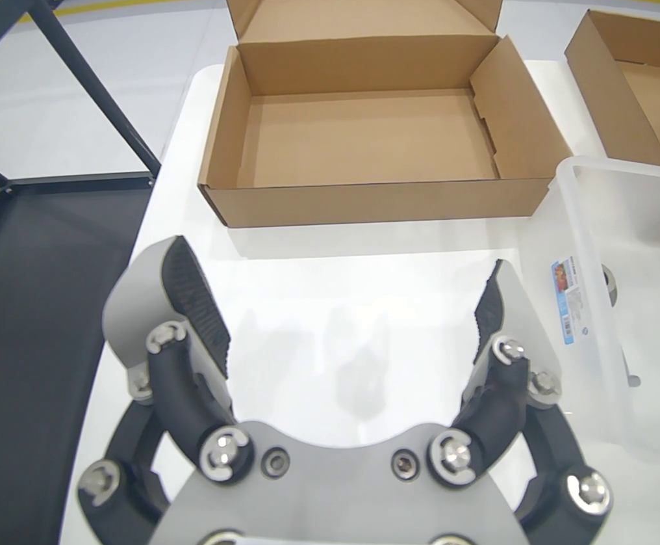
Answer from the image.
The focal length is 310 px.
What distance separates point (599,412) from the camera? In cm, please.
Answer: 17.6 cm
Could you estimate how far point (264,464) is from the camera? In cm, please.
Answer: 6.5 cm
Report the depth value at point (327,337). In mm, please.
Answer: 268 mm
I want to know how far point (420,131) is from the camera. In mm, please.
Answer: 355 mm
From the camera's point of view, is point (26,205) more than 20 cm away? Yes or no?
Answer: Yes
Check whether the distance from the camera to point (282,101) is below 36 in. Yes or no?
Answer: Yes
